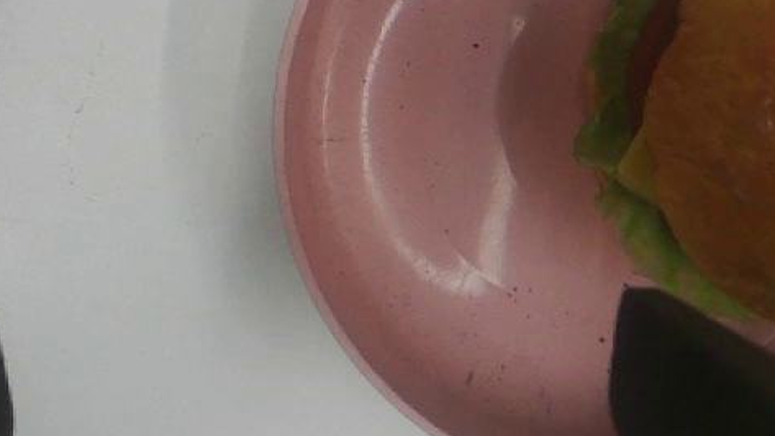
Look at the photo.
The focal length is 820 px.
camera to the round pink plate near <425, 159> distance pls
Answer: Looks like 9.0 inches.
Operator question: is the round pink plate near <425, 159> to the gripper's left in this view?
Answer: nope
